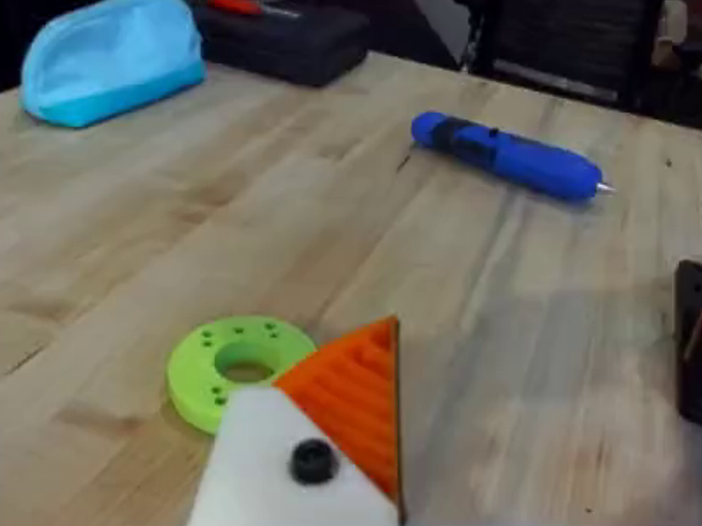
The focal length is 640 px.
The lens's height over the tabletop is 11.1 inches.
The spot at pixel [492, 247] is 0.0 inches above the tabletop.
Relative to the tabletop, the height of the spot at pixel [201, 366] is 0.8 inches.
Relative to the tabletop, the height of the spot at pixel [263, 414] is 7.5 inches.
